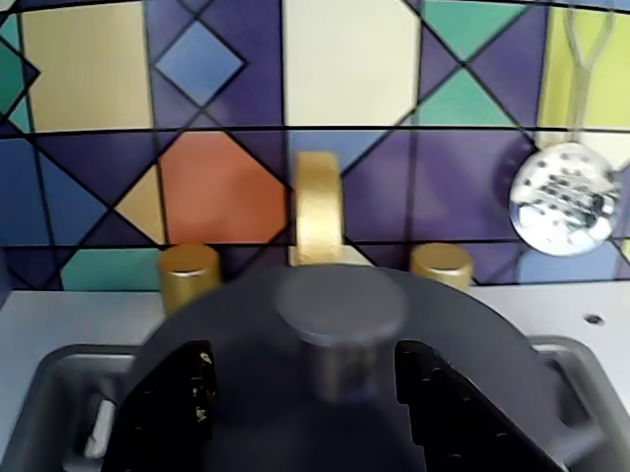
Between the point at <497, 286> and the perforated silver ladle seen at <563, 195>, the one that lies farther from the camera is the point at <497, 286>.
Between the point at <419, 18> and the point at <119, 262>, the nearer to the camera turns out to be the point at <419, 18>.
The photo places the point at <247, 163> at a depth of 26.3 cm.
Looking through the camera, the point at <424, 96> is about 25.8 cm away.
From the lens, the point at <84, 415> is about 22.5 cm away.
Along the camera's viewing axis, the point at <507, 141> is 27.0 cm out.
distance from the perforated silver ladle seen at <563, 195> to the point at <507, 141> is roughly 3.3 cm
